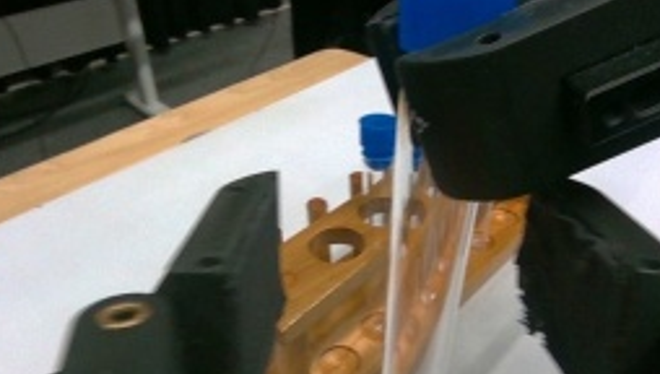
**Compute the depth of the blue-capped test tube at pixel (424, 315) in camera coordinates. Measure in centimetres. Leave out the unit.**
10.8

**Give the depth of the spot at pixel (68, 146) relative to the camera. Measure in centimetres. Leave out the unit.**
176.5

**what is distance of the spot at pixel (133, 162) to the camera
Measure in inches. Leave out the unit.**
19.3

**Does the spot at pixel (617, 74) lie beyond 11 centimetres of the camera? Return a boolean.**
False

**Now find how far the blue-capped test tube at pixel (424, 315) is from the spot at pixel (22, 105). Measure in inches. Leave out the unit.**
86.7

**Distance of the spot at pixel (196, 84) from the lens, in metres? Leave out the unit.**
2.103

